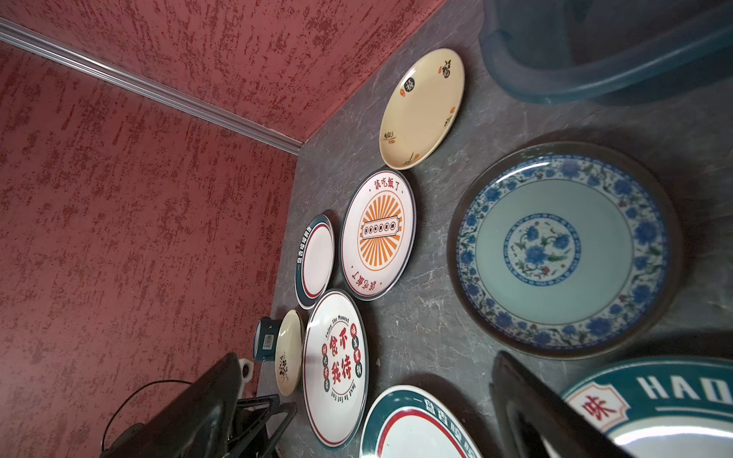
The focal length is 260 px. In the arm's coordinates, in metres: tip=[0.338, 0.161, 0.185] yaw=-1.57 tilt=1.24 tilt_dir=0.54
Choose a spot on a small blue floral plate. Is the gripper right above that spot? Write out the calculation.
Small blue floral plate: pixel (566, 237)
Where the gripper would land: (562, 364)
Error right in the picture ≈ 0.030 m
Error up in the picture ≈ 0.078 m
Picture right, in the arm's axes = (cos(yaw), sin(yaw)) = (cos(-1.57), sin(-1.57)) = (0.001, -1.000)
Picture up, in the arm's axes = (-sin(yaw), cos(yaw)) = (1.000, 0.001)
Move = error right × picture right + error up × picture up = 0.030 × (0.001, -1.000) + 0.078 × (1.000, 0.001) = (0.078, -0.030) m
Target = tip + move = (0.338, 0.161) + (0.078, -0.030) = (0.416, 0.131) m
Length of the move = √(0.078² + (-0.030)²) = 0.084 m
Lined up (within 0.02 m)? 0.084 ≥ 0.02, so no
